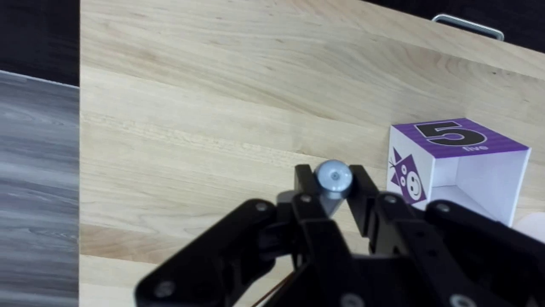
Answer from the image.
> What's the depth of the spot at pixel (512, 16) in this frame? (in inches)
44.2 in.
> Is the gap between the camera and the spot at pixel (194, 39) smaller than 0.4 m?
Yes.
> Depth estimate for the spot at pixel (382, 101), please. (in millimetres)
307 mm.
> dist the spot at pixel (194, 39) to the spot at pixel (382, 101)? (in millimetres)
186 mm.
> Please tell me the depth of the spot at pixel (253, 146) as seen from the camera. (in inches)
12.4 in.
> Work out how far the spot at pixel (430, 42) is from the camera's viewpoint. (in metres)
0.289 m.
